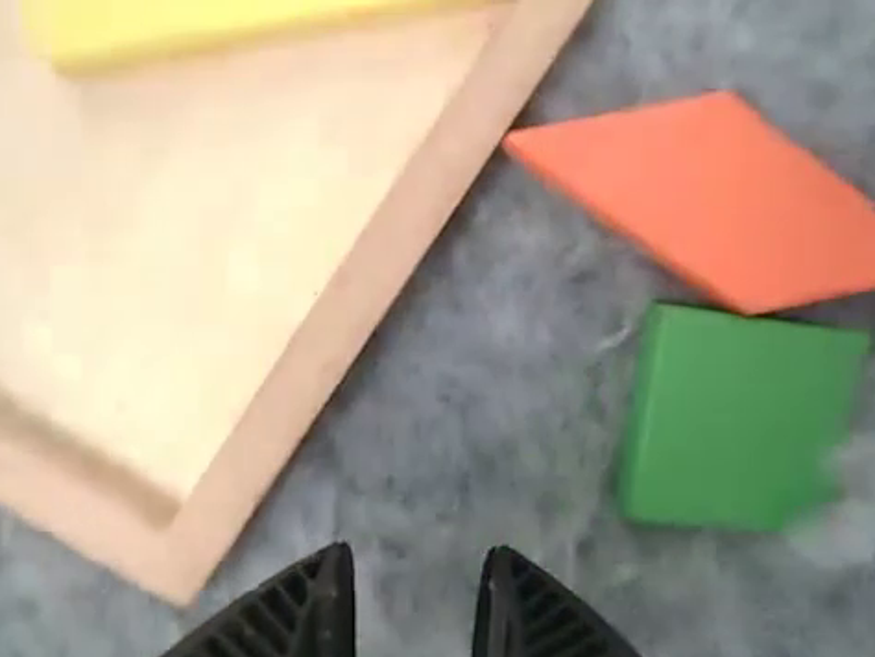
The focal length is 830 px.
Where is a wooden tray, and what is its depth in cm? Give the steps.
Location: (353, 333)
Edge pixels: (203, 52), (203, 584)
Span in pixels = 584 - 52 = 532 px
True span ≈ 8.4 cm
Distance = focal length × true span / span in pixels = 830 × 8.4 / 532 = 13.1 cm
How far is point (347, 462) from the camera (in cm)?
14.2
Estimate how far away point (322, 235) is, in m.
0.135
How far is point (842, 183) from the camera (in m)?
0.136
